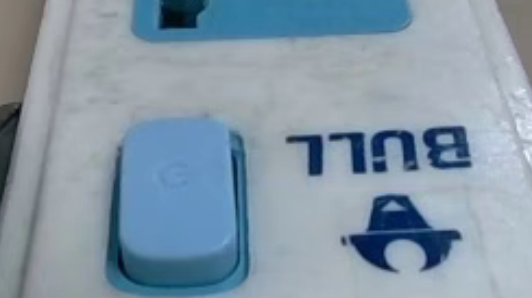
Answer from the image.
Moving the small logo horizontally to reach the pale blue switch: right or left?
left

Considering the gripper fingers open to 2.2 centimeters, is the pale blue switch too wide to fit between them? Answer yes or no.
no

